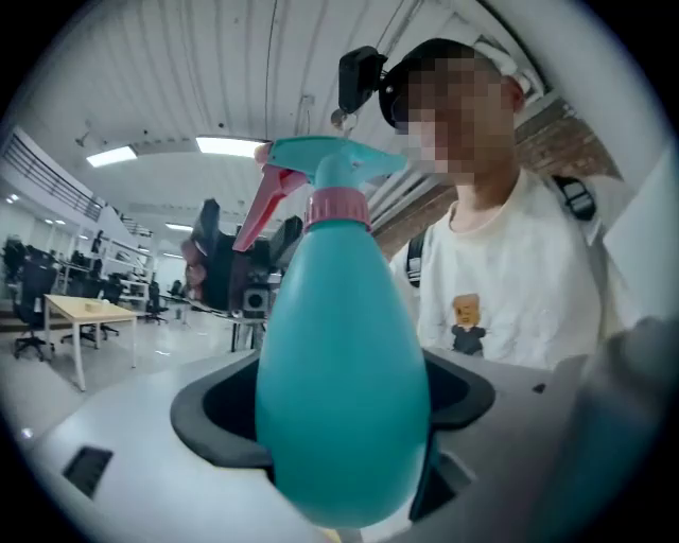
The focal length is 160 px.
How much extra depth does the spot at pixel <233, 198> have over the spot at pixel <226, 151>? Report lengths in m. A rough figure will do. -> Depth difference is 1.4 metres.
Which of these two is further from the camera: the spot at pixel <229, 178>, the spot at pixel <243, 192>? -> The spot at pixel <243, 192>, it's more distant.
Could you tell me how far apart the spot at pixel <209, 179> and the spot at pixel <229, 178> really are? Report lengths in m. A rough figure will do. -> 0.4 metres or so.
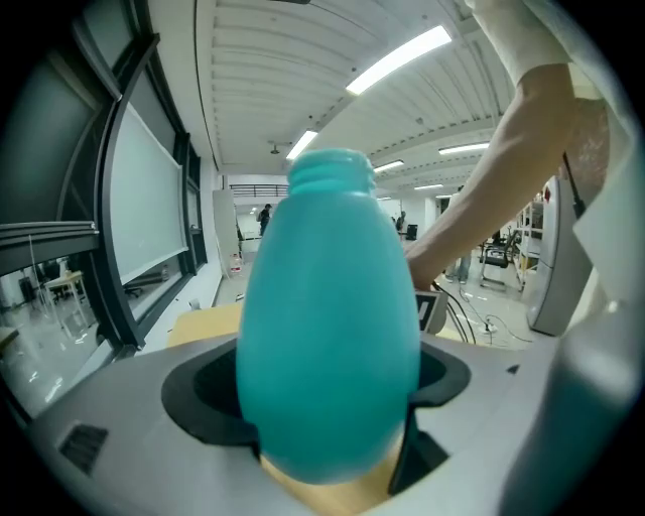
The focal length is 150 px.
How much extra depth does the spot at pixel <255, 169> have over the bottle at <329, 303>? Report lengths in m. A rough figure will do. -> Depth difference is 3.8 metres.
Which of these two is further from the camera: the spot at pixel <292, 120>, the spot at pixel <285, 170>? -> The spot at pixel <285, 170>, it's more distant.
Could you tell me how far apart the bottle at <329, 303> and the spot at pixel <255, 169> really are? Report lengths in m. A rough figure will do. -> 5.0 metres or so.
